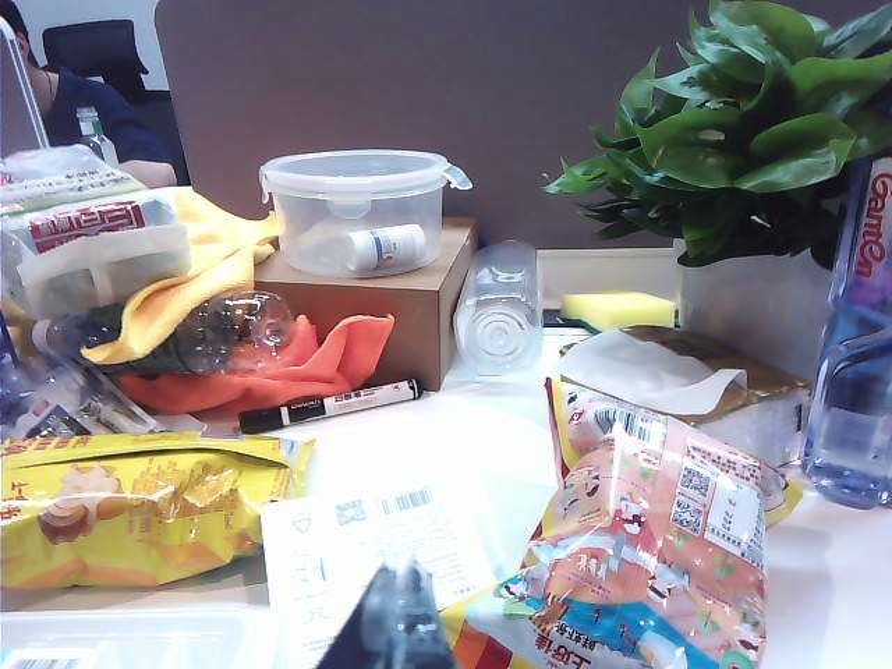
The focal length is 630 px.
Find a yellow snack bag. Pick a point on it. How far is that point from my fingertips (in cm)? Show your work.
Where the fingertips would meet: at (394, 579), depth ≈ 9.6 cm
Yellow snack bag: at (101, 509), depth ≈ 32.2 cm
Forward = object depth − fingertip depth = 32.2 − 9.6 = 22.6 cm
Right of the fingertips ≈ -17.0 cm
Down from the fingertips ≈ 5.2 cm
Distance = √(forward² + right² + down²) = √(22.6² + (-17.0)² + 5.2²) = 28.8 cm
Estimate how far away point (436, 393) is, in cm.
52.4
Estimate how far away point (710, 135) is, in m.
0.35
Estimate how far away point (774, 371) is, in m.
0.41
